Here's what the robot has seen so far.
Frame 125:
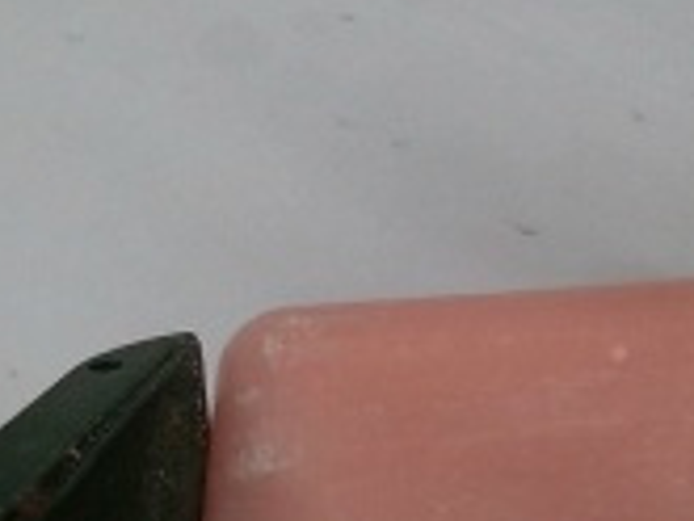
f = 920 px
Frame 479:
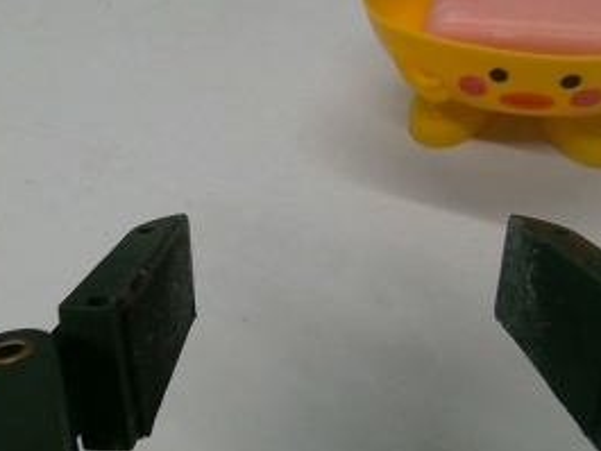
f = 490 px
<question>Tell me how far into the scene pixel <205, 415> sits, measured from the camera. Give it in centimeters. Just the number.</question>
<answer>15.9</answer>
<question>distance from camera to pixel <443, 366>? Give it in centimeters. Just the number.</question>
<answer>15.5</answer>
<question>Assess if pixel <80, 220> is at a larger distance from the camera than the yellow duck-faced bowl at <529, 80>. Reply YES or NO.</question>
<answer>YES</answer>
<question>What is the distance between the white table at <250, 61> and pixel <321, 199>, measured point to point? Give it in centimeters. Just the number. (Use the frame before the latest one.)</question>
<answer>3.2</answer>
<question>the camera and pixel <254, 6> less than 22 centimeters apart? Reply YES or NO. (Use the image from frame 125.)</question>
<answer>YES</answer>
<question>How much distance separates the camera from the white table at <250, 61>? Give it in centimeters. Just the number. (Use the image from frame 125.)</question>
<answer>16.2</answer>
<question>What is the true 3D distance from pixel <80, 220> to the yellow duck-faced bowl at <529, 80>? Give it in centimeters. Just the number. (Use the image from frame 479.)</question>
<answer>18.8</answer>
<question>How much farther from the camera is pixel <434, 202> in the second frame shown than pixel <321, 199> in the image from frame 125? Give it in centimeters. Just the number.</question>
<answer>4.7</answer>
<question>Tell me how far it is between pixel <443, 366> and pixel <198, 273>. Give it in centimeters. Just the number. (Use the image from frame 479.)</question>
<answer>9.6</answer>
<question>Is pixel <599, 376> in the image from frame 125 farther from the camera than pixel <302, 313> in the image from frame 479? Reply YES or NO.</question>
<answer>NO</answer>
